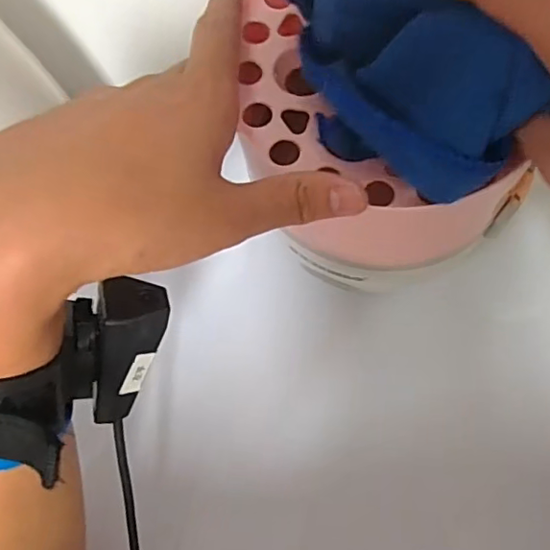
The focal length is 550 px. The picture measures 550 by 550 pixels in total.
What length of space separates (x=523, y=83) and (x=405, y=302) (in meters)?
0.23

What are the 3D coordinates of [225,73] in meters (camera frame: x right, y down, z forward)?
(-0.020, -0.086, 0.239)

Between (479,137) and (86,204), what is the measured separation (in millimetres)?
150

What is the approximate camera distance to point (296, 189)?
0.23 metres

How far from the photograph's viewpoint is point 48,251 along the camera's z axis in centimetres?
18.7

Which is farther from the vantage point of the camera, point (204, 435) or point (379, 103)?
point (204, 435)

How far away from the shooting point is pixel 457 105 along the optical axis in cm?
21.1

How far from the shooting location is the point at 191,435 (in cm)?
38.3

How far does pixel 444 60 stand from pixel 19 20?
0.962 ft

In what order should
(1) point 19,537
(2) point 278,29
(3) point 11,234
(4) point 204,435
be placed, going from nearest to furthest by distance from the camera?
(3) point 11,234, (1) point 19,537, (2) point 278,29, (4) point 204,435

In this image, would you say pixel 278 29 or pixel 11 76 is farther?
pixel 11 76

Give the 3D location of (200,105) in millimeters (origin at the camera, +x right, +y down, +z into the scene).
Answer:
(-29, -68, 225)

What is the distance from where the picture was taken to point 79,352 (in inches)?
9.64

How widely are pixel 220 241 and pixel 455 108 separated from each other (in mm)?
108

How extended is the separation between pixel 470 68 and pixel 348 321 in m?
0.23

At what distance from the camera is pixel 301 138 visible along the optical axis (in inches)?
10.50

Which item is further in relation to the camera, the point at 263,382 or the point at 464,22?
the point at 263,382

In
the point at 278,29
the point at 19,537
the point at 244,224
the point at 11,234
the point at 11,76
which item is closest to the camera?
the point at 11,234

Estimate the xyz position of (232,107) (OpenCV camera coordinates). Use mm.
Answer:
(-17, -70, 233)

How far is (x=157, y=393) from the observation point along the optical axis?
387mm

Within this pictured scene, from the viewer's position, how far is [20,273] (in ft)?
0.61

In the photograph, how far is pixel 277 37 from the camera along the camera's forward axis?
11.30 inches
